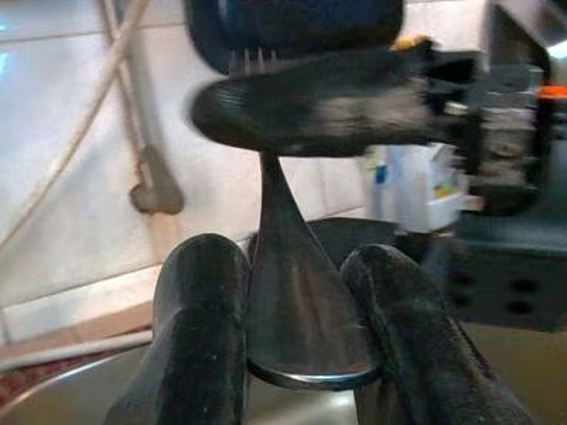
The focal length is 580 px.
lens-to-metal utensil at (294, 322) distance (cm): 8.6
